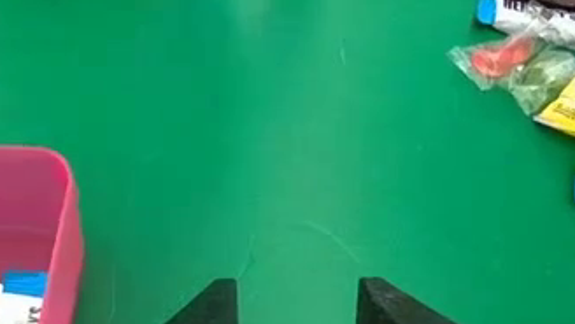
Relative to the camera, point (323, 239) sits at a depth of 12.4 inches.
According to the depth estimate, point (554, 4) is 17.1 inches from the camera.
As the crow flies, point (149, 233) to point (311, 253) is 3.5 inches.
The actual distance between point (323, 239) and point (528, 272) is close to 4.5 inches.
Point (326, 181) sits 13.3 inches from the camera.
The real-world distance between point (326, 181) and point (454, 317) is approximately 4.1 inches.
